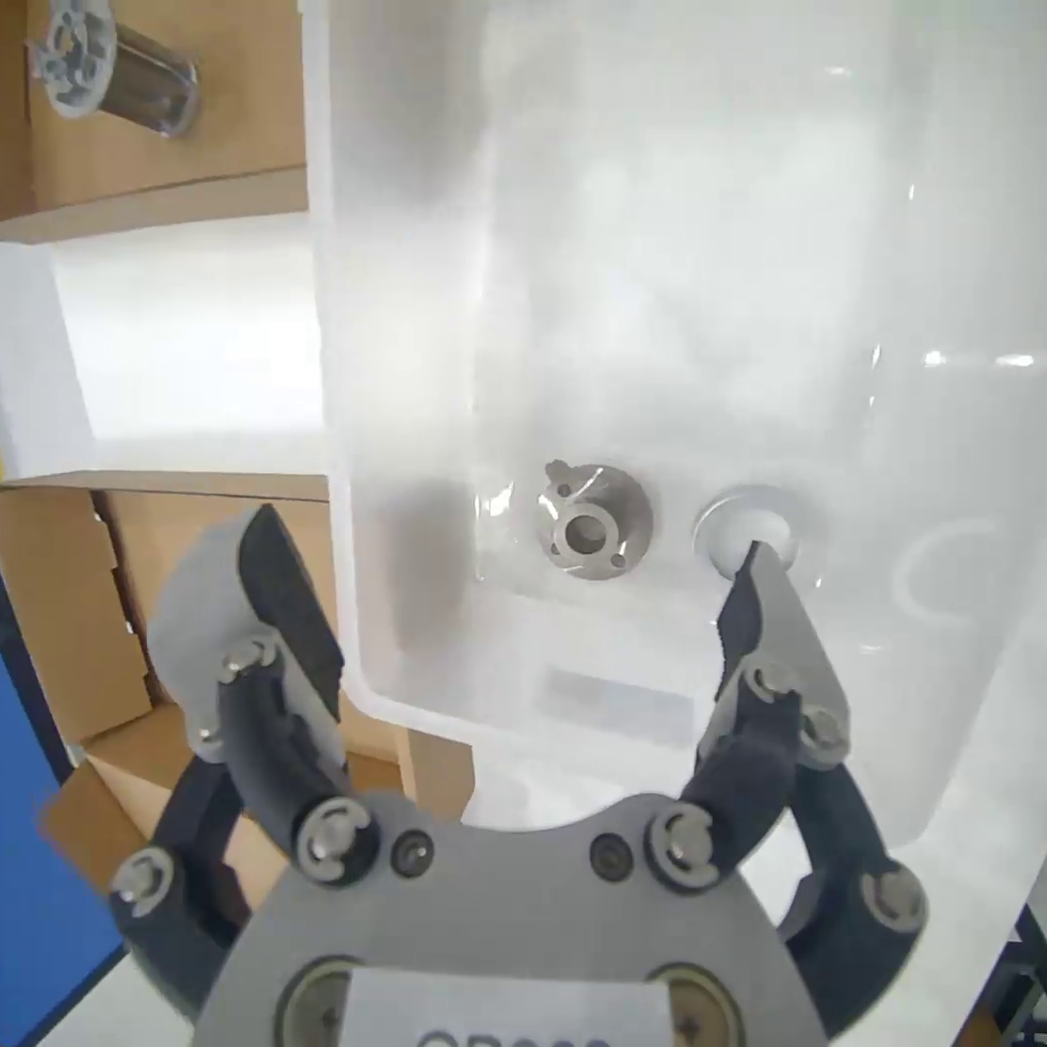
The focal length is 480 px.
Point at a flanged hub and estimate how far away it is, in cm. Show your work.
Location: (593, 529)
Edges: (539, 516), (653, 529)
Span in pixels = sqrt((653 - 539)^2 + (529 - 516)^2) = 115 px
True span: about 5.2 cm
Depth = focal length * true span / span in pixels = 480 * 5.2 / 115 = 21.7 cm
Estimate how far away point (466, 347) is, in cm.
22.5
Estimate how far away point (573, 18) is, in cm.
17.5
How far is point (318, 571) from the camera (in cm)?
28.2
